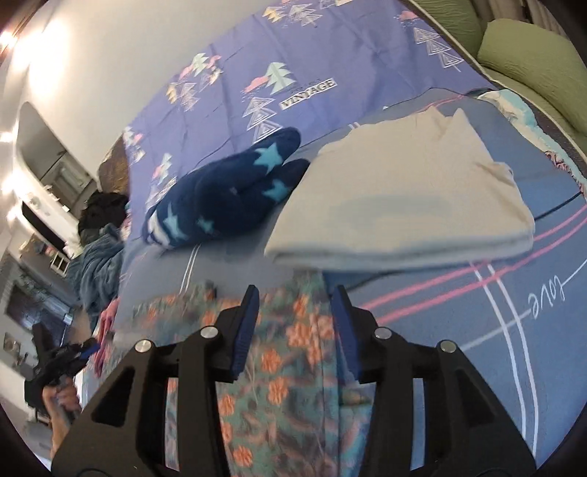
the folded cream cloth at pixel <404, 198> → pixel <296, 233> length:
9.0 cm.
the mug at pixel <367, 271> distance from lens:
Not in the image.
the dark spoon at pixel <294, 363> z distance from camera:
No dark spoon in view.
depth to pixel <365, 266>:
15.5 cm.
